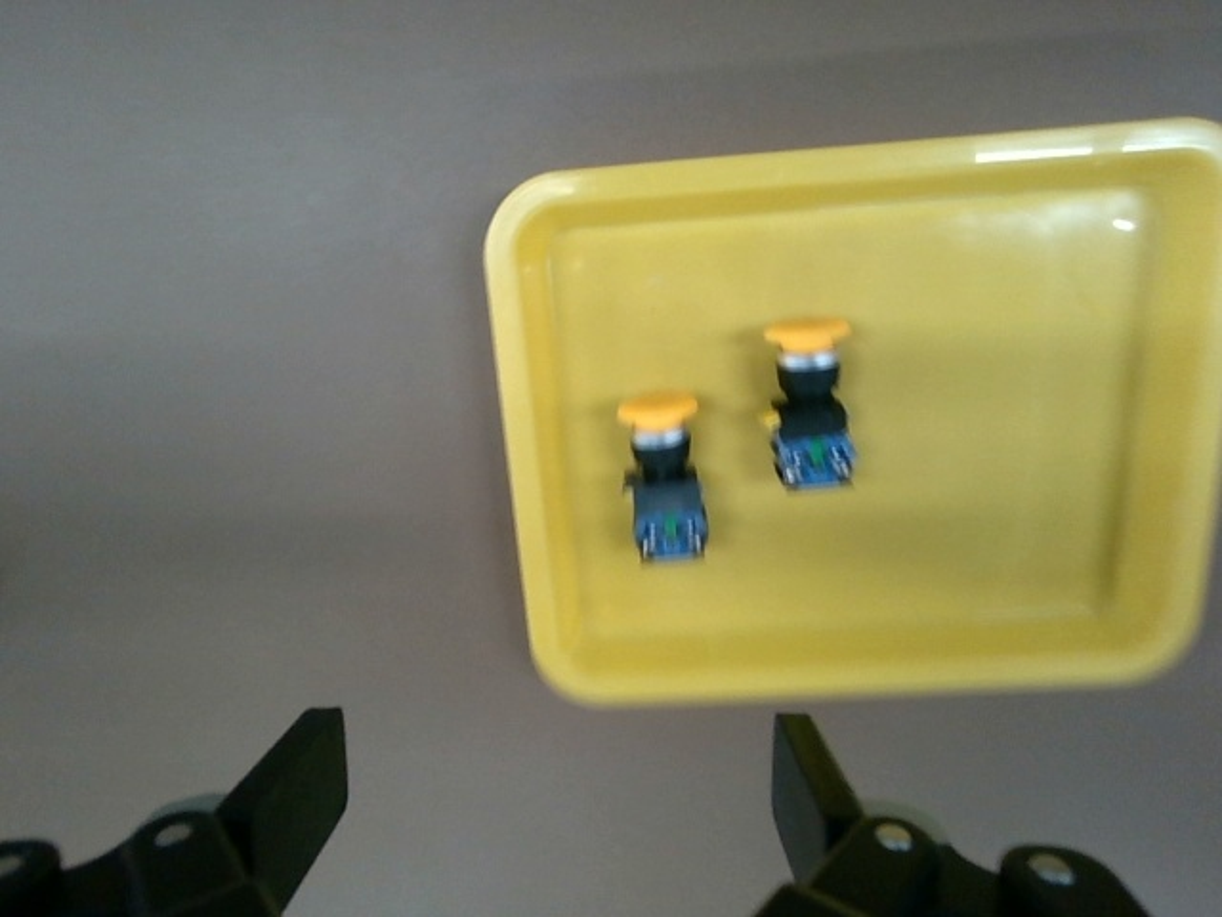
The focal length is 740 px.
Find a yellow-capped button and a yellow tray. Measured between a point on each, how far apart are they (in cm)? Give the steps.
Yellow-capped button: pixel (659, 411), depth ≈ 35.1 cm
Yellow tray: pixel (1020, 277), depth ≈ 34.9 cm
Difference across the image ≈ 18.3 cm
Depth difference = 35.1 − 34.9 = 0.2 cm
Distance = √(difference across the image² + depth difference²) = √(18.3² + 0.2²) = 18.3 cm
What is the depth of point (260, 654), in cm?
42.6
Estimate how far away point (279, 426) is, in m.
0.389
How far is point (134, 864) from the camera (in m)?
0.100
